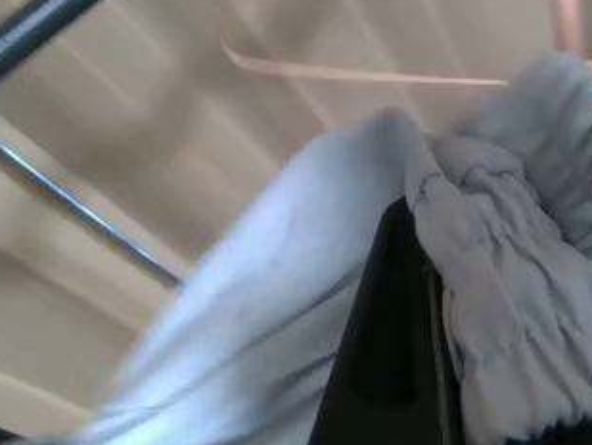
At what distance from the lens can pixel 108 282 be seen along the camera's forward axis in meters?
0.841

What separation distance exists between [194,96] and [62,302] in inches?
13.15

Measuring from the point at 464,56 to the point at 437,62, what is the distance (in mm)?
43

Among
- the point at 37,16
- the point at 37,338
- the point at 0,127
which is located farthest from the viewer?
the point at 37,338

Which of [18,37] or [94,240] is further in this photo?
[94,240]

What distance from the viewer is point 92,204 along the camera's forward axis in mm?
741

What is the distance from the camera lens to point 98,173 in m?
0.729

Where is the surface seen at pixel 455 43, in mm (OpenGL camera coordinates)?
(209, 236, -811)

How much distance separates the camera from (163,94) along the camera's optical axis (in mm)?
721

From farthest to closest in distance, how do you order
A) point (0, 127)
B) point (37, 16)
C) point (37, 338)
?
point (37, 338) > point (0, 127) > point (37, 16)

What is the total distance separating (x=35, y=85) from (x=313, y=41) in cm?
29.1

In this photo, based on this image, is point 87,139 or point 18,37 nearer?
point 18,37

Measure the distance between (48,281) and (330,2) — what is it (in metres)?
0.487

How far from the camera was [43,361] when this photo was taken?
2.807 feet

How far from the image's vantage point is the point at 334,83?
787 mm

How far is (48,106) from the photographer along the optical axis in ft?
2.233

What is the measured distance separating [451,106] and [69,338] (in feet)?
1.962

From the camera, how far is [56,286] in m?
0.850

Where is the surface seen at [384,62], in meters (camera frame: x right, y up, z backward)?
(0.110, 0.198, -0.774)

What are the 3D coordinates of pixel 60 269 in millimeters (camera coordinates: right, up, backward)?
(-283, -58, -822)

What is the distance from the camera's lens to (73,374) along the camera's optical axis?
89.0 cm

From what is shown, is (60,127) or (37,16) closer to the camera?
(37,16)

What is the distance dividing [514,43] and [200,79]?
429 millimetres
